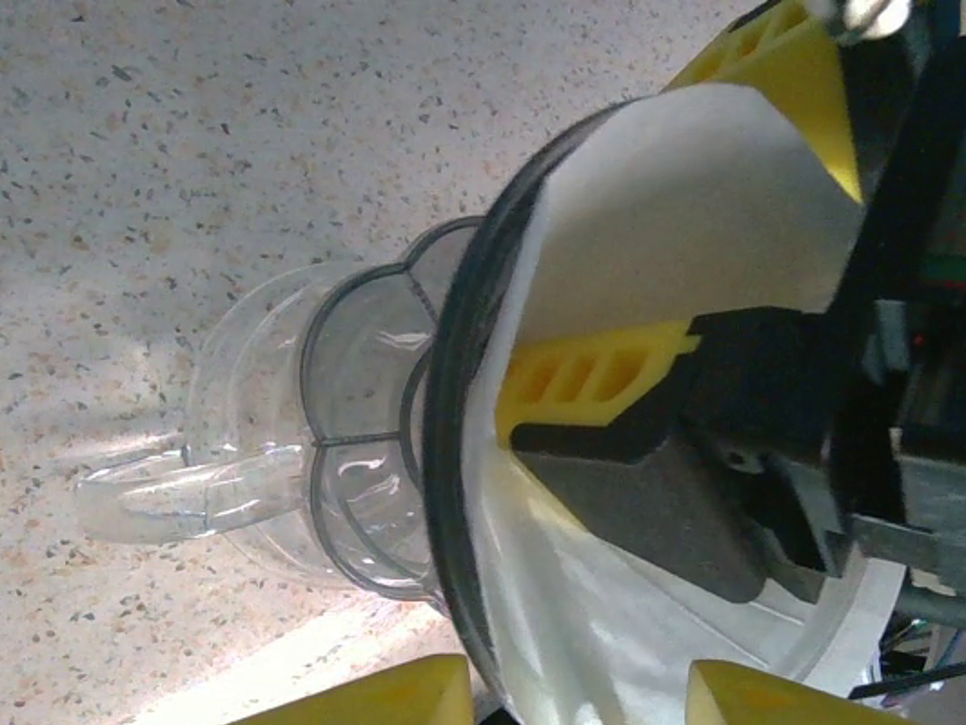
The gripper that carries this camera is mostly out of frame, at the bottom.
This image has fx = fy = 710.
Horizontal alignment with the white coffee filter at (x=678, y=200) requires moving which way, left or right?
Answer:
Right.
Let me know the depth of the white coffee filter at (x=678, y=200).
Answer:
11 centimeters.
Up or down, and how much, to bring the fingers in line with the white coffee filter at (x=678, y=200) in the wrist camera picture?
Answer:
Up: 6 centimeters.
